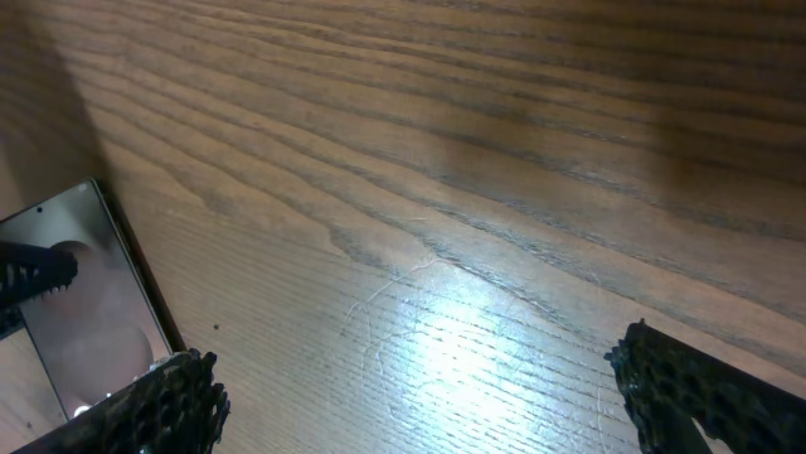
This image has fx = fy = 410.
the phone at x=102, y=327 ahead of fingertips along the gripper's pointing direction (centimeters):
13
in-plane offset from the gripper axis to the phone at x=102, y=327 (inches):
left 7, down 4
